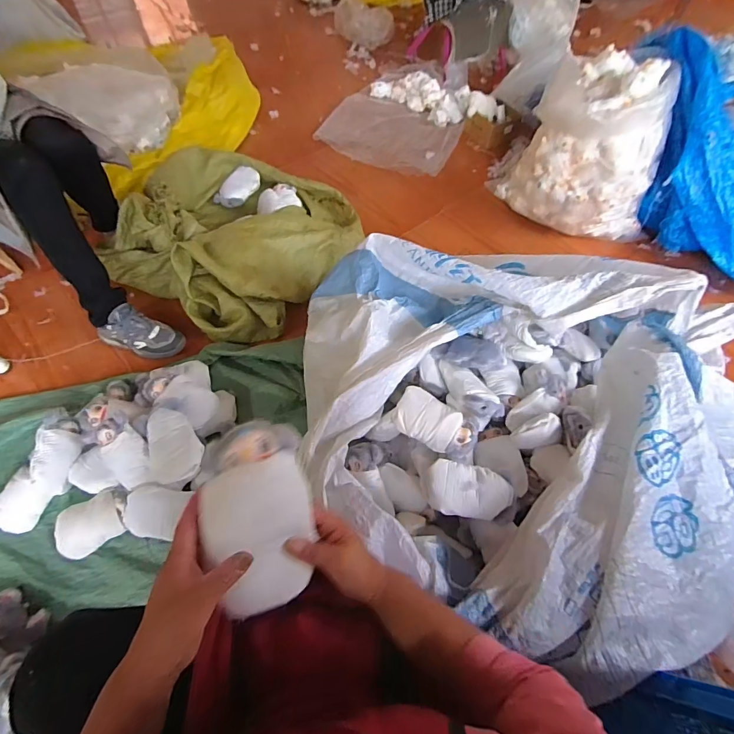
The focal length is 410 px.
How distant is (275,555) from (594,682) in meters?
0.66

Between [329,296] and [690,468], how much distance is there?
2.769 ft

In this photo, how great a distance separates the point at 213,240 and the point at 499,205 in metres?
1.00

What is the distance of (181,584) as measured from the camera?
367mm

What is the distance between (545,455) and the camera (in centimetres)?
88.8

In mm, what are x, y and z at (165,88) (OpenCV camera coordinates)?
(-766, -1057, 1538)

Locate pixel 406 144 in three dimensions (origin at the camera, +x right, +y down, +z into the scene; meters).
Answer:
(0.165, -0.921, 1.677)

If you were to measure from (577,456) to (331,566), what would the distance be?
22.52 inches

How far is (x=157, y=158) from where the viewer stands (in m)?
1.44

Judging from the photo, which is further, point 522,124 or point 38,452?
point 522,124

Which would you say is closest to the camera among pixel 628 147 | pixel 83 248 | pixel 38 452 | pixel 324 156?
pixel 38 452

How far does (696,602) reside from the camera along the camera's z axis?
2.303 feet

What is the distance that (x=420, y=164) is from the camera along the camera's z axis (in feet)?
5.18

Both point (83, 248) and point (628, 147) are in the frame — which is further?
point (628, 147)

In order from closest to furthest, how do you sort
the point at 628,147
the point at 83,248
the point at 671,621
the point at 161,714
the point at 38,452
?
the point at 161,714
the point at 671,621
the point at 38,452
the point at 83,248
the point at 628,147

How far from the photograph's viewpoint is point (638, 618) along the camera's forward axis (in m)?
0.67

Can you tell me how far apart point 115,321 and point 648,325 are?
1.32 m

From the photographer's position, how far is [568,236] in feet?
4.55

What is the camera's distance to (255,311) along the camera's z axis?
113.6 cm

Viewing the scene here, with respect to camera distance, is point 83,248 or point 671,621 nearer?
point 671,621

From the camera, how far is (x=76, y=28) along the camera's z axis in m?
1.83

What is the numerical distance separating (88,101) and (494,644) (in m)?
1.92

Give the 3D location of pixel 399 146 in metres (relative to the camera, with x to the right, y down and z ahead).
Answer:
(0.135, -0.908, 1.671)
